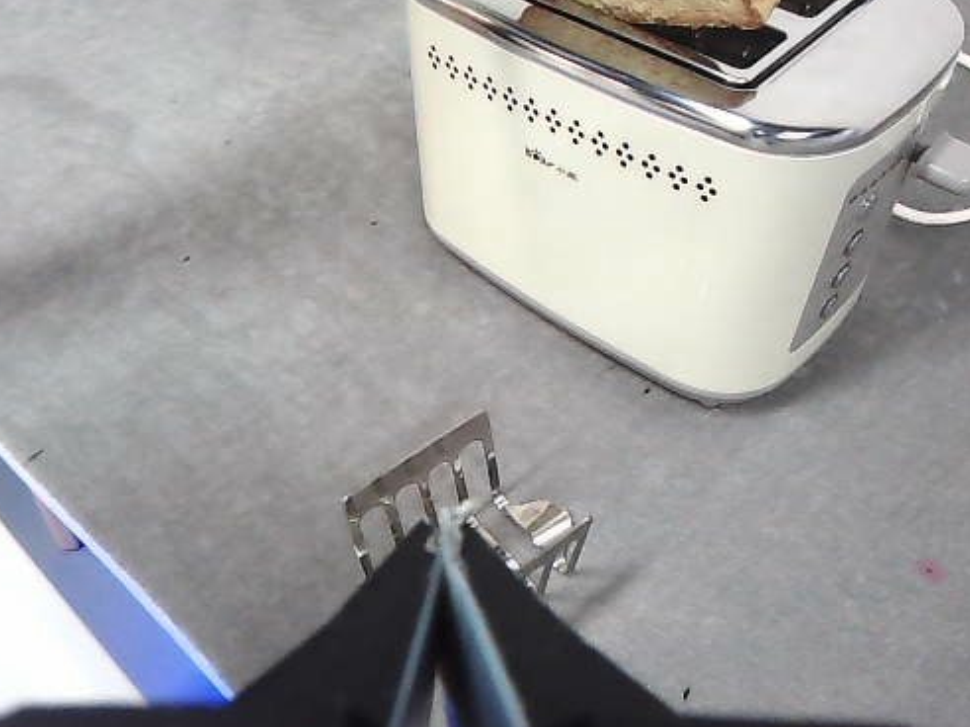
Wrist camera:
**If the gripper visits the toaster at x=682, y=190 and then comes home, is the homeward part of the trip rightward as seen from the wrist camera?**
No.

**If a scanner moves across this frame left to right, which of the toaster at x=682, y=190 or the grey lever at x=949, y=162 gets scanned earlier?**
The toaster.

